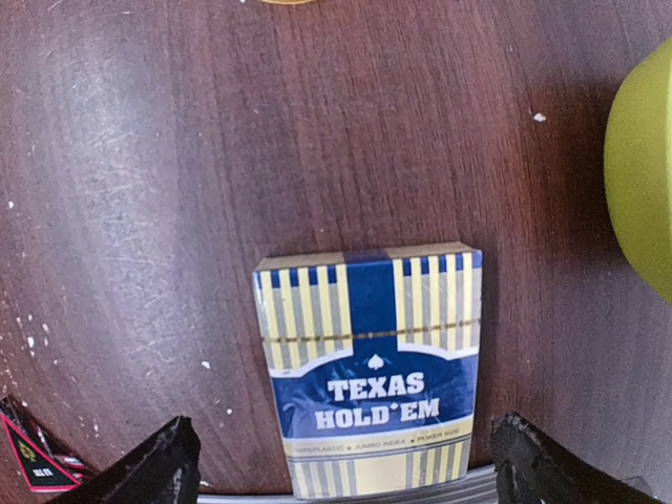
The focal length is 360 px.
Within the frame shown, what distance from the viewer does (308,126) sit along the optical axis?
0.353 feet

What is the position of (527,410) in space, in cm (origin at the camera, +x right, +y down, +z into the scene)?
(8.2, 7.1, 13.2)

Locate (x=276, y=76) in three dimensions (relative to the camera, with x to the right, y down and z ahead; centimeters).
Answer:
(-2.1, -5.6, 10.4)

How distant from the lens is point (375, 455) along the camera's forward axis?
10.6cm

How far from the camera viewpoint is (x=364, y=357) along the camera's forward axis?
99 millimetres

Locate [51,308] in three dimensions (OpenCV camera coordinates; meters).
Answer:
(-0.120, 0.024, 0.113)

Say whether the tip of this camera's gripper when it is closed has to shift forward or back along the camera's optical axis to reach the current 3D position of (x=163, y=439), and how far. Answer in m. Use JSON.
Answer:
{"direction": "back", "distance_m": 0.017}

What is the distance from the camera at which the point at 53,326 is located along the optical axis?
11.4 centimetres

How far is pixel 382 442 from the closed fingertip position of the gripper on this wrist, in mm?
20

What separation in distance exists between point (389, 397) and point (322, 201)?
0.212ft

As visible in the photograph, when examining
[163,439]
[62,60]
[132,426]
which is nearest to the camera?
[163,439]

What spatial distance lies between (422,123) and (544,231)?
60 mm

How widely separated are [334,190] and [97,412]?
0.141m

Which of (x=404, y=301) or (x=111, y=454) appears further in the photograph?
(x=111, y=454)

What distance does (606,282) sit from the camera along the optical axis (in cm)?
12.3

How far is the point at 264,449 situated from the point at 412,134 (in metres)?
0.132

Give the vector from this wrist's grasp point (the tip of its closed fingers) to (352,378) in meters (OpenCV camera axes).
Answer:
(0.002, -0.017, 0.008)

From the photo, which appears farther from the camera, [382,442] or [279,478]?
[279,478]

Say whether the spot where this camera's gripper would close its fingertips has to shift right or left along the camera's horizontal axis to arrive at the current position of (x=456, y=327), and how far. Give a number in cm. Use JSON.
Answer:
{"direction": "right", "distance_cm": 3.2}

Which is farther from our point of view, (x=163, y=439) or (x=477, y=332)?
(x=477, y=332)

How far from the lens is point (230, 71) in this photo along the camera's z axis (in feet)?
0.338

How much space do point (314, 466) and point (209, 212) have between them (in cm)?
9.3

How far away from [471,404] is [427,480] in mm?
36

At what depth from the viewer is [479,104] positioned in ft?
0.356

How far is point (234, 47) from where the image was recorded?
0.101m

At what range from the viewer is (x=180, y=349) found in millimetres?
118

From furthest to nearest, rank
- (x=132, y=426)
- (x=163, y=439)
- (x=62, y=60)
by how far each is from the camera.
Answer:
(x=132, y=426) → (x=62, y=60) → (x=163, y=439)
